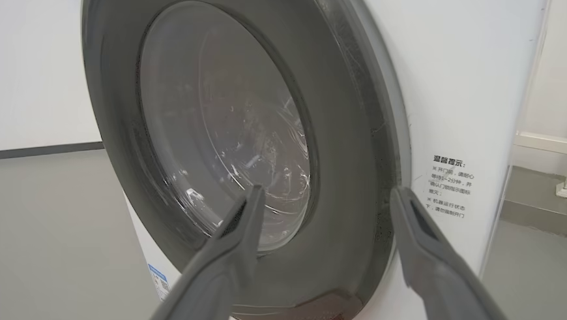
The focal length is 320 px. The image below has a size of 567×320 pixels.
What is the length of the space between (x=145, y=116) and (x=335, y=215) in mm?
308

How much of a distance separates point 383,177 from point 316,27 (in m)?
0.107

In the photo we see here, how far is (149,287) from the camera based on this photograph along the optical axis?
803 mm

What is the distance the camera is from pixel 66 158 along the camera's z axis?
1.537 meters

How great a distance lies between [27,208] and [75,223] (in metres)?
0.244

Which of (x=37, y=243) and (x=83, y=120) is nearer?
(x=37, y=243)

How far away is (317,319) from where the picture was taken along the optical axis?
12.38 inches

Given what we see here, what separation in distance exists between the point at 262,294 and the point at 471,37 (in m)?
0.318

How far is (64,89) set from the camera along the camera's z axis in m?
1.387

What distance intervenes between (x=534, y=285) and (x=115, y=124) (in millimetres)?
938

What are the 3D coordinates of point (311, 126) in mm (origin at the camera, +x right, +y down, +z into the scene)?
(21, -26, 241)

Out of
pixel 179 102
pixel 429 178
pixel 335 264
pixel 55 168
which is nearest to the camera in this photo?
pixel 429 178

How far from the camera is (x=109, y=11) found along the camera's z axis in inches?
13.84

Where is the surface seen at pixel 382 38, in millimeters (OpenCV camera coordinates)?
(67, -83, 206)

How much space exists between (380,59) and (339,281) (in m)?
0.189

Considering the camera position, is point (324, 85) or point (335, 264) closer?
point (324, 85)

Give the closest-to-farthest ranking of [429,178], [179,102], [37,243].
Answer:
[429,178] < [179,102] < [37,243]

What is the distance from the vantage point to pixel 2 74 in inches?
50.90

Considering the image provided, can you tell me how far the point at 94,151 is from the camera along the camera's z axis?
1581 mm

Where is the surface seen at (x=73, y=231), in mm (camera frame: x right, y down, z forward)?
(-633, 214, 1028)

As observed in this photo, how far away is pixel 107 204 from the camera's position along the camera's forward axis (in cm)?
115.6

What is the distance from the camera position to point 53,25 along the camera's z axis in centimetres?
128.5
